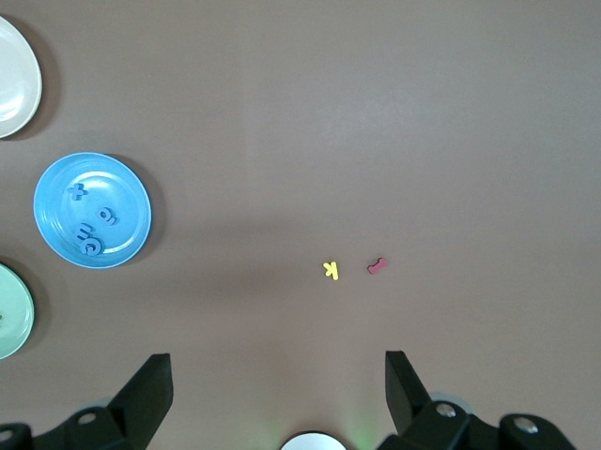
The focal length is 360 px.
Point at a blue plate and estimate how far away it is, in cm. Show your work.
Position in the image: (128, 202)
Endpoints: (49, 167), (135, 253)
Size in pixels = √((135 - 49)² + (253 - 167)²) = 122 px
Actual size ≈ 19.8 cm
Distance = focal length × actual size / size in pixels = 360 × 19.8 / 122 = 58.4 cm
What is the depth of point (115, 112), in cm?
60.3
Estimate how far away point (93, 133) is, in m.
0.610
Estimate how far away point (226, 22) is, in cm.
57.6
